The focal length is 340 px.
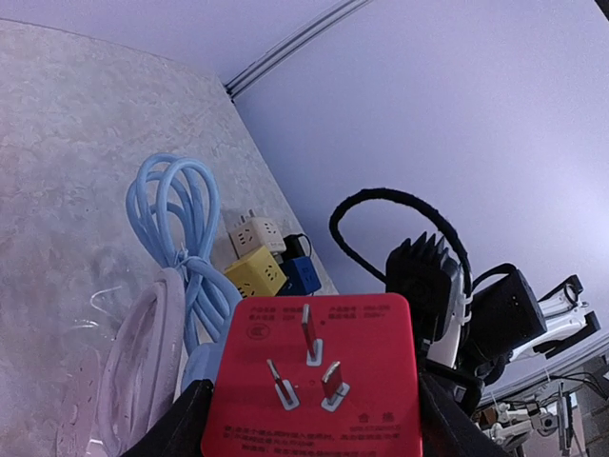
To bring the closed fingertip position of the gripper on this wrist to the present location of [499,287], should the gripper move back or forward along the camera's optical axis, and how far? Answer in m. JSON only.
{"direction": "forward", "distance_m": 0.137}

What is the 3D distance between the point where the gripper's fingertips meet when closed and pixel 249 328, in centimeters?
2.8

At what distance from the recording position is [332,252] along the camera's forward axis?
2.619ft

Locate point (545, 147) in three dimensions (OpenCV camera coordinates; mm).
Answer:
(518, -177, 582)

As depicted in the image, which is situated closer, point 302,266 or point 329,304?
point 329,304

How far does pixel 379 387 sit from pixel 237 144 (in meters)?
0.644

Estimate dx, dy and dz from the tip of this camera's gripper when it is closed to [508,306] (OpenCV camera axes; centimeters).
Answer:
(15.5, 0.8, 12.8)

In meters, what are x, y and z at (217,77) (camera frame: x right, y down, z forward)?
(-0.213, -0.367, 0.741)

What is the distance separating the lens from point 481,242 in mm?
666

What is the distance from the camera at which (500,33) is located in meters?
0.577

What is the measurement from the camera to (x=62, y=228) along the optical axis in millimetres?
268

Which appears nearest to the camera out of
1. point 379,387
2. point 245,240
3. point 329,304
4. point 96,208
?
point 379,387

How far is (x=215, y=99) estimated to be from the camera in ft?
2.228

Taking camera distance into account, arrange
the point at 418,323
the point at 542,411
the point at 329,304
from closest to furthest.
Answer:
the point at 329,304 < the point at 418,323 < the point at 542,411

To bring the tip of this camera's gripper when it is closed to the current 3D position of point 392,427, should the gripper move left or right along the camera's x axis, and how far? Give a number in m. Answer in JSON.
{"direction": "right", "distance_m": 0.021}

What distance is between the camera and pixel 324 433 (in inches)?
2.92

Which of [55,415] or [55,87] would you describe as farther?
[55,87]

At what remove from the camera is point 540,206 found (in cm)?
60.4

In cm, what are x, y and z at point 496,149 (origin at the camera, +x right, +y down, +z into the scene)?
(40.8, -17.2, 62.8)

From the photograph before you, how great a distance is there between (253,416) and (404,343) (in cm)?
4.7

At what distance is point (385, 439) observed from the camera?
0.071 metres

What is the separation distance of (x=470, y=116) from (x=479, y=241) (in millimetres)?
272

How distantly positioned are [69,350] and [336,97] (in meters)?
0.714

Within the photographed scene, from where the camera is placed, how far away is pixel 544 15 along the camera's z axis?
1.717ft

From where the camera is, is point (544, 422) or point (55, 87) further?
point (544, 422)

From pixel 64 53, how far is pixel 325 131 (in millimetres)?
573

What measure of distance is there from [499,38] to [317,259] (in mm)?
656
